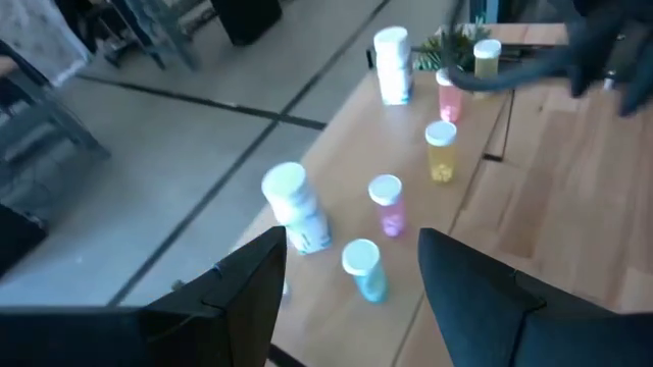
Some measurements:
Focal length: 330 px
Range to the small green plant near (470, 34)?

About 24.3 inches

Tell me the distance from the viewpoint to the pink bottle near (384, 189).

About 10.7 inches

how wide would u say the yellow bottle near (441, 132) is

About 0.9 inches

